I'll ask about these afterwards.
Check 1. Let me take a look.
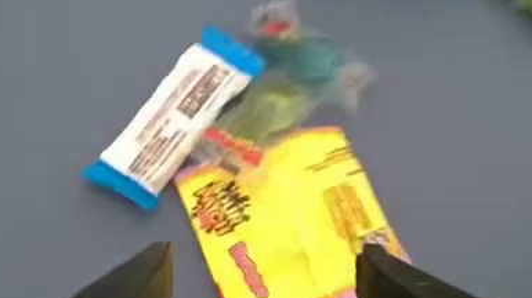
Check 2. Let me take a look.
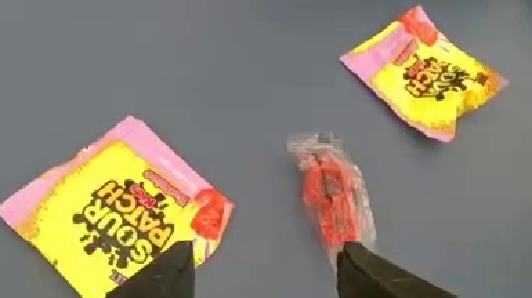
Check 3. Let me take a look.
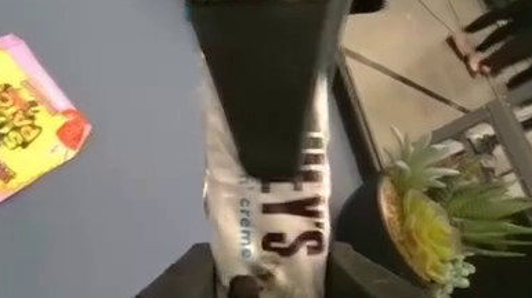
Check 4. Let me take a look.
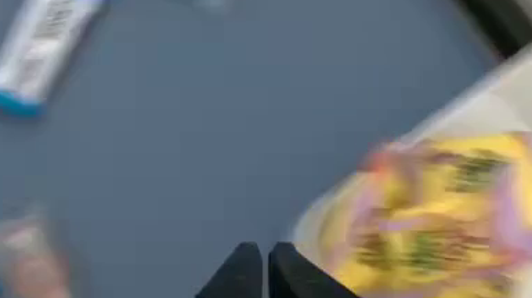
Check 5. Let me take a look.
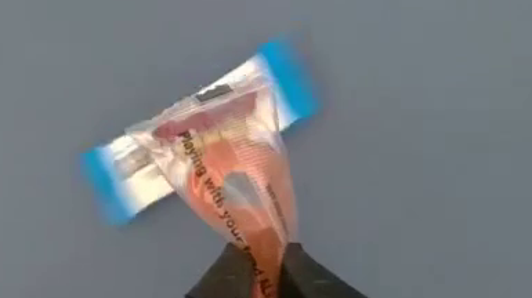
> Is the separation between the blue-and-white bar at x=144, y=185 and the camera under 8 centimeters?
no
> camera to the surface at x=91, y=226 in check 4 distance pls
23.5 centimeters
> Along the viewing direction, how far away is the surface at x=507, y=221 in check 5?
18.1 centimeters
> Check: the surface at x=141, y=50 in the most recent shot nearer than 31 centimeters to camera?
yes
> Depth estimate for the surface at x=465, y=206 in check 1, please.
21.2 centimeters
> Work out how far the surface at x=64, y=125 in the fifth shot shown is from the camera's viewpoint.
18.4 centimeters
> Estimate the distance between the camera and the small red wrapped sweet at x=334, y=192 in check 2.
21.9 centimeters
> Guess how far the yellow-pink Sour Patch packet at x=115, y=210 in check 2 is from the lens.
19.0 centimeters
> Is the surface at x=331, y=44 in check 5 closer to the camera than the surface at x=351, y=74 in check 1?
yes
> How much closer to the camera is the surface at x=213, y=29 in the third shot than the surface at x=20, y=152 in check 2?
11.2 centimeters
